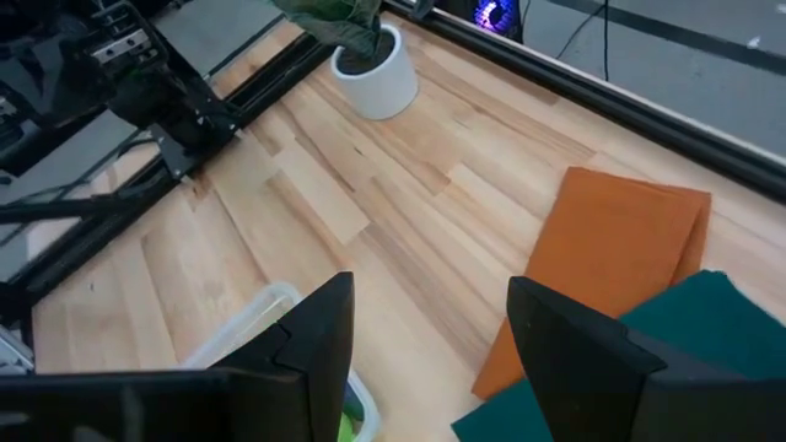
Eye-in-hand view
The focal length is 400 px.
| TCP correction for the dark green cloth located at 700,317 (millimeters; positive means left and up) | -214, -107 |
| lateral correction for the orange cloth located at 618,251 | right |
| approach-axis distance from the jaw tips to the orange cloth located at 618,251 (millimeters) | 213 |
